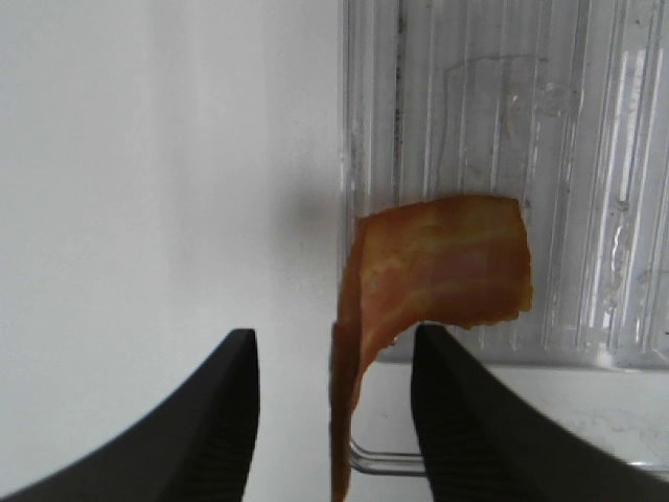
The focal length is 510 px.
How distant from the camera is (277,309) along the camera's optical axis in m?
0.19

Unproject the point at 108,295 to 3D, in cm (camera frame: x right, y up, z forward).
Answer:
(-8.2, -2.5, 19.0)

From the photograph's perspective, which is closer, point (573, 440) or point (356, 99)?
point (573, 440)

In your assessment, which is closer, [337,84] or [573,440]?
[573,440]

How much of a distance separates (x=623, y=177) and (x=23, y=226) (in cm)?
20.6

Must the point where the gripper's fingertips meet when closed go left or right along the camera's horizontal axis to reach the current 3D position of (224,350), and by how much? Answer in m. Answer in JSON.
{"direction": "left", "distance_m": 0.022}

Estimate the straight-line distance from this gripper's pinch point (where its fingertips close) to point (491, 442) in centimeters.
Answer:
5.3

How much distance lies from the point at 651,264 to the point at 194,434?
163 millimetres

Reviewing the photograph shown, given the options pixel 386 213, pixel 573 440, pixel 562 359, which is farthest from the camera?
pixel 562 359

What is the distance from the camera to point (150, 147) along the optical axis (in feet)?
0.58

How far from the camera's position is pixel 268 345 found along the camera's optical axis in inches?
7.54

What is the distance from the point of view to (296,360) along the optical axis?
19.2 cm

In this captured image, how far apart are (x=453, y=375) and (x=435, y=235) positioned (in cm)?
8.6

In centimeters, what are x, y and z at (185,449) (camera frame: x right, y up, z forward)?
(-2.0, -3.0, 7.1)

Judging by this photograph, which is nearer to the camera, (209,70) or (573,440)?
(573,440)

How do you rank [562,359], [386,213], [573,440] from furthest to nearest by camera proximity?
[562,359] > [386,213] > [573,440]

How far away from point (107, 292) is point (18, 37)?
9.1cm

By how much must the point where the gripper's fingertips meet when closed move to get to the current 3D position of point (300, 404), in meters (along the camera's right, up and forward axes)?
(-0.012, -0.035, 0.076)

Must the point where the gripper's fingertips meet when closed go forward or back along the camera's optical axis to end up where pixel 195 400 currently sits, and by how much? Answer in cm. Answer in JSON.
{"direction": "back", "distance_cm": 3.5}

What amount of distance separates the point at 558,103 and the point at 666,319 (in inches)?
3.34

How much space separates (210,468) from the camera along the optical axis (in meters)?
0.08

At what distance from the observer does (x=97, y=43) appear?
0.557 feet

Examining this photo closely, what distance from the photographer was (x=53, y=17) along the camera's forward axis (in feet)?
0.55

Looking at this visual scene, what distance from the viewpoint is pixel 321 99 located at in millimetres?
170

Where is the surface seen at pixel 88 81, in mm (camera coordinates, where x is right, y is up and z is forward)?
(-81, 49, 173)

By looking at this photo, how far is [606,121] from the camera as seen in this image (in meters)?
0.17

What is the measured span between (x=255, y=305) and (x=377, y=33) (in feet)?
0.34
